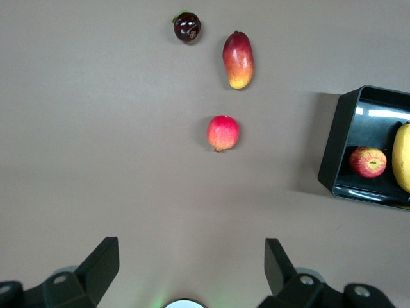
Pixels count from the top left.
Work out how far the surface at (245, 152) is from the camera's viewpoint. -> 631mm
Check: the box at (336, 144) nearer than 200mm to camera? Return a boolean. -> false
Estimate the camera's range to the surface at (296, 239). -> 666mm
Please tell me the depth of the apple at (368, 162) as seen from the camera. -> 559mm
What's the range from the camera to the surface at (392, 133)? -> 615mm
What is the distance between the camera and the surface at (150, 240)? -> 678mm
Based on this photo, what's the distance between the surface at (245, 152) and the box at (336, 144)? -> 210mm
